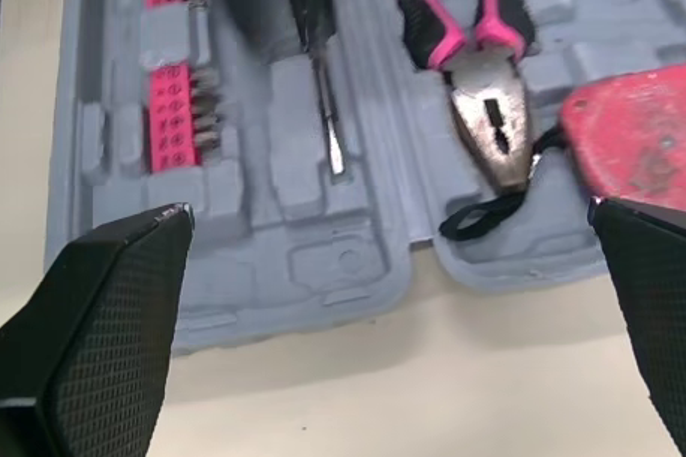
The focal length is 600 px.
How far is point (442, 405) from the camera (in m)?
0.179
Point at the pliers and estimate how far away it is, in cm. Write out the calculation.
Location: (487, 90)
Endpoints: (407, 49), (531, 18)
Span in pixels = √((531 − 407)² + (49 − 18)²) = 128 px
Physical span ≈ 4.7 cm
Depth = focal length × physical span ÷ span in pixels = 600 × 4.7 ÷ 128 = 22.0 cm
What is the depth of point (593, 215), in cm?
10.2
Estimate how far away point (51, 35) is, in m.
0.262
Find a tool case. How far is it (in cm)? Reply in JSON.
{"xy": [297, 252], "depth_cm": 20.0}
